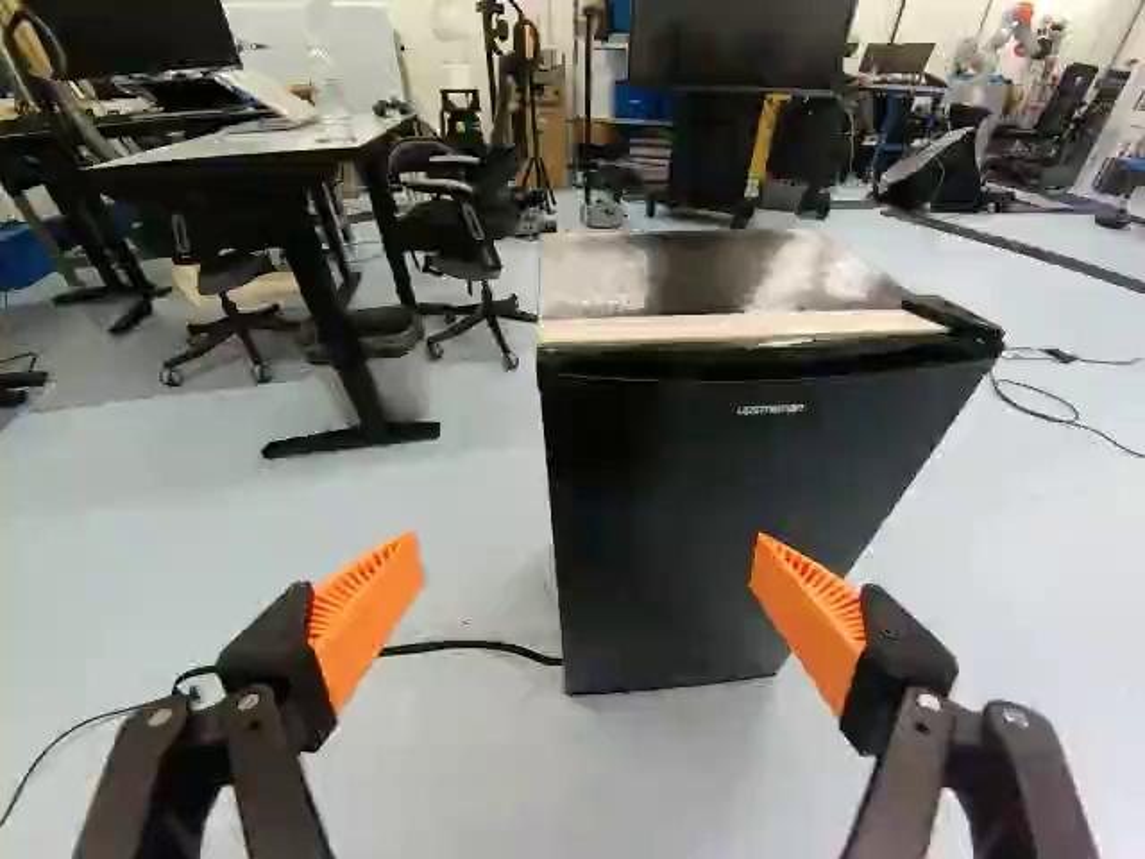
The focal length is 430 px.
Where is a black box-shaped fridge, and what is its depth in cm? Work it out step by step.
Pixel: (752, 519)
Edges: (546, 468), (940, 443)
Apparent size = √((940 - 546)² + (468 - 443)²) = 395 px
True size ≈ 45.8 cm
Distance from the camera = focal length × true size / apparent size = 430 × 45.8 / 395 = 49.9 cm
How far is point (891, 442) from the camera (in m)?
0.485
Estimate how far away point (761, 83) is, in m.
2.687
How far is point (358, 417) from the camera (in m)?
1.299
